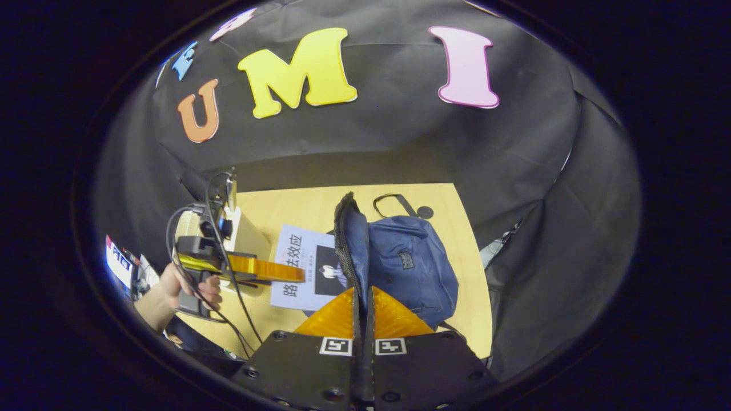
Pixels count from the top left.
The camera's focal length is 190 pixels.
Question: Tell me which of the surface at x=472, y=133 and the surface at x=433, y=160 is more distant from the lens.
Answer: The surface at x=433, y=160.

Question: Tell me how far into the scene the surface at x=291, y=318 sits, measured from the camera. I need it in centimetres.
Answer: 44.1 cm.

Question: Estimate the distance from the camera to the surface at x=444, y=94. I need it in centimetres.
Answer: 36.4 cm.

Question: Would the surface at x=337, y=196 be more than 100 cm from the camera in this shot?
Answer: No.

